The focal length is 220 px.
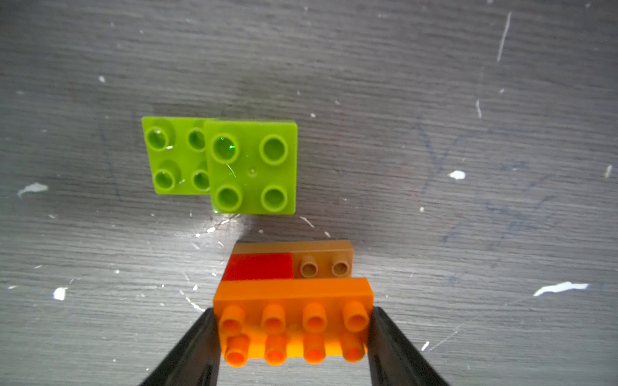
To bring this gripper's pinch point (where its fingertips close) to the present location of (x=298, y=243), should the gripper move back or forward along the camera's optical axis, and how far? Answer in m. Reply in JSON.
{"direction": "forward", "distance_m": 0.019}

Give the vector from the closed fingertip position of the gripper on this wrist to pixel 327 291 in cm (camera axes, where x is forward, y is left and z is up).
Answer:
(-1.2, -1.0, 1.6)

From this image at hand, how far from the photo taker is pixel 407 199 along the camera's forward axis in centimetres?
10.8

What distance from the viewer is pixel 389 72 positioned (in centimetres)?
9.0

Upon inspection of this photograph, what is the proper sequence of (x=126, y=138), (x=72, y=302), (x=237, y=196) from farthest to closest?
(x=72, y=302) → (x=126, y=138) → (x=237, y=196)

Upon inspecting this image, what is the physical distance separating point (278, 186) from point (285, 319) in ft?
0.159

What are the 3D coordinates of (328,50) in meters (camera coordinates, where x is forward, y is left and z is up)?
(0.087, -0.011, 0.054)

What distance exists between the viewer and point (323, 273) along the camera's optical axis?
110 mm

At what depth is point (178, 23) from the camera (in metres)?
0.083

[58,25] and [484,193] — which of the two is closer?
[58,25]

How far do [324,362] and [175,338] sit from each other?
9.8 cm

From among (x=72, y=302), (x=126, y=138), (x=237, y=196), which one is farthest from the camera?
(x=72, y=302)

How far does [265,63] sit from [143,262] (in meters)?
0.115

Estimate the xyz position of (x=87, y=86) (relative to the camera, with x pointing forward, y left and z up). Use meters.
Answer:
(0.090, 0.089, 0.042)

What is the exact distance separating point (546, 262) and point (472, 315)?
4.8 cm

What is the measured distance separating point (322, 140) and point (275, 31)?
0.143ft

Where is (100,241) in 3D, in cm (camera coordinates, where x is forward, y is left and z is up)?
(11.3, 10.5, -2.3)

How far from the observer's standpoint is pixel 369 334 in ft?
0.298

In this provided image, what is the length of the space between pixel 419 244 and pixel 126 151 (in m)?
0.151

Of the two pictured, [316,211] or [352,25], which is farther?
[316,211]

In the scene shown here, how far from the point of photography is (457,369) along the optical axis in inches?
5.94

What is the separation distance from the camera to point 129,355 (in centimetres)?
14.1

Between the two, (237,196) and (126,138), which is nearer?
(237,196)

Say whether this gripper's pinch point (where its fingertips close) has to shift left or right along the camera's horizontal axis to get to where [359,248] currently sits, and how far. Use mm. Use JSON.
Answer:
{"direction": "right", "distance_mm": 31}

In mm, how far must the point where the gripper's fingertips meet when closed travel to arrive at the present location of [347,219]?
48

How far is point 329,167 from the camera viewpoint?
102 mm

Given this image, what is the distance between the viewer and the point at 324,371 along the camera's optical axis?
14.9cm
